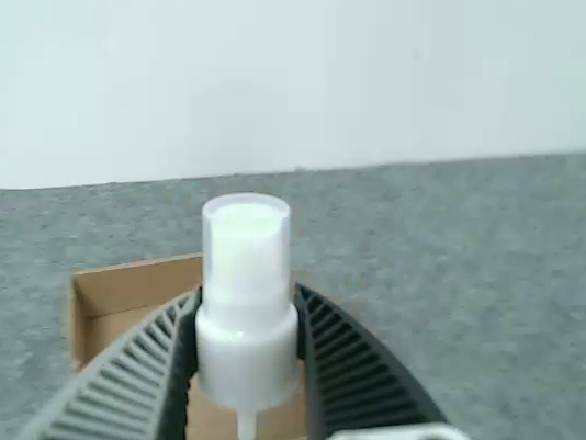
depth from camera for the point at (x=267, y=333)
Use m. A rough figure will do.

0.11 metres

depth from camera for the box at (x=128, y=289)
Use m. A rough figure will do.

0.34 metres

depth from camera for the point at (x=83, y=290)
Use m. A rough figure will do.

0.33 metres

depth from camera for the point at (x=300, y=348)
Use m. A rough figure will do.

0.12 metres

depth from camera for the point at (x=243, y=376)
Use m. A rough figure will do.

0.11 metres

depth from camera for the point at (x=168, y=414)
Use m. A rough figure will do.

0.09 metres

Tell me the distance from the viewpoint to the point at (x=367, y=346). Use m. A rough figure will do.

0.10 metres

